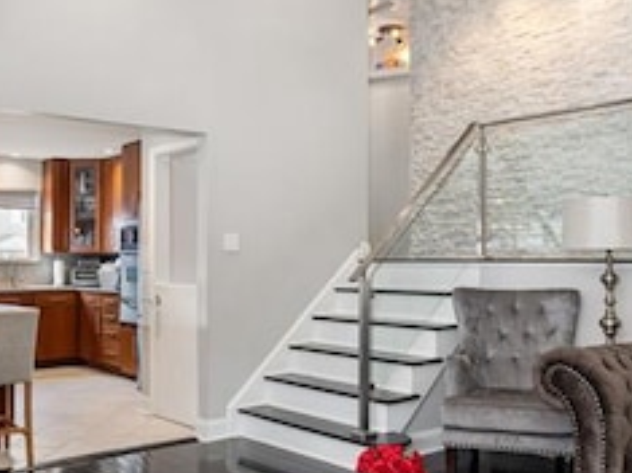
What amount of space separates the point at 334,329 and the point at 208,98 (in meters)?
1.89

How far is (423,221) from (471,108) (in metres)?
1.35

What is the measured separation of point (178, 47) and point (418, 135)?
254 cm

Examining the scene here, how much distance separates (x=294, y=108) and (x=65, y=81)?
1.78 metres

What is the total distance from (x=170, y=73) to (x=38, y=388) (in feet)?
12.1

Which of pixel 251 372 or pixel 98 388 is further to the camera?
pixel 98 388

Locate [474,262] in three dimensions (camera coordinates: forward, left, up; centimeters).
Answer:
(539, -110, -19)

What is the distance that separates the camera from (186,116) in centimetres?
527

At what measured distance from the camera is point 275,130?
5.72m

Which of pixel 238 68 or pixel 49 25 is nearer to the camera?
pixel 49 25

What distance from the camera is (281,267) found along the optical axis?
5692 millimetres

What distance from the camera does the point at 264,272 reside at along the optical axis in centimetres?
560

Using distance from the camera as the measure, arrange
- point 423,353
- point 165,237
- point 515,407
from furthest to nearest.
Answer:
point 165,237 → point 423,353 → point 515,407

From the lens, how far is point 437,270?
5.52 meters

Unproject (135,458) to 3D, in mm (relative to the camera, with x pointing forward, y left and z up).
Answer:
(4647, 1130, -1386)

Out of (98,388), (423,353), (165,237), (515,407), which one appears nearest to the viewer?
(515,407)

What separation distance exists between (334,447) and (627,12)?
3.67 meters

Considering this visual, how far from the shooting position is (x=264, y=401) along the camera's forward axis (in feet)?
17.9

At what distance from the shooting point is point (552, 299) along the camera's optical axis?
4687mm

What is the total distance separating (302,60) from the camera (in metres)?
5.89

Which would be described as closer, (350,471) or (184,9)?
(350,471)

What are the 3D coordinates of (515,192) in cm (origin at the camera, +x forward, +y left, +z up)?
(536, -136, 30)

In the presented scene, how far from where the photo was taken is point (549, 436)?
392 cm
